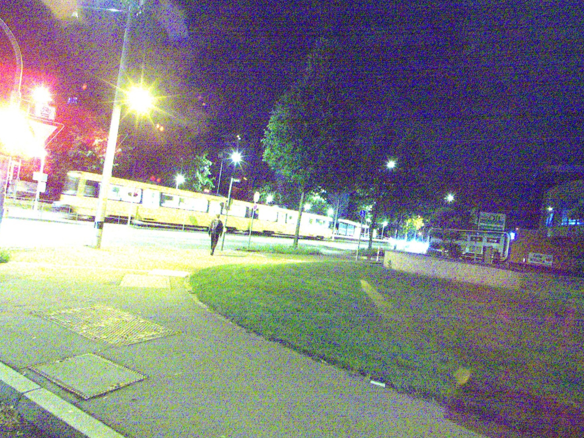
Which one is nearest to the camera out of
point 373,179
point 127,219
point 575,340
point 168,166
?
point 575,340

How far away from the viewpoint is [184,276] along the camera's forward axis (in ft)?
30.0

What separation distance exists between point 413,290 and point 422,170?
39306mm

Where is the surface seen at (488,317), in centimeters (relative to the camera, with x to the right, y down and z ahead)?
(288, 140, 551)

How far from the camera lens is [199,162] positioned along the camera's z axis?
55.9 meters

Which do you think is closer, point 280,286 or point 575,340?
point 575,340

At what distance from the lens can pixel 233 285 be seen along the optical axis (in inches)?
295

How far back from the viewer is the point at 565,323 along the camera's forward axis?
216 inches

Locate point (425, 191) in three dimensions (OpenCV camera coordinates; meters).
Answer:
(15.21, -3.02, 43.11)

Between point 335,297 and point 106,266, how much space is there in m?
6.13

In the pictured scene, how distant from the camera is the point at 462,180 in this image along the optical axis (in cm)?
5965

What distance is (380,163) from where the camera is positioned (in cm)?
3748

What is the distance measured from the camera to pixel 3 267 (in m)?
8.00

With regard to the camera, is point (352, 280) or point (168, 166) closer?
point (352, 280)

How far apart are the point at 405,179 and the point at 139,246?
87.2 feet

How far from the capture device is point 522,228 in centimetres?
5729

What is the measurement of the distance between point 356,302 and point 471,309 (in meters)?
1.76

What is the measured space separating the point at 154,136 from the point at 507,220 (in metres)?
63.6

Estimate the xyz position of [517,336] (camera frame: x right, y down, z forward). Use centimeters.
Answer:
(302, 152, 501)

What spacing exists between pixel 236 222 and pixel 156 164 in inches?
1194

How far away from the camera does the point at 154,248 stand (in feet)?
53.4

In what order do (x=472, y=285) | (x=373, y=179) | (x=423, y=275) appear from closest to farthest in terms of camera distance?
1. (x=472, y=285)
2. (x=423, y=275)
3. (x=373, y=179)
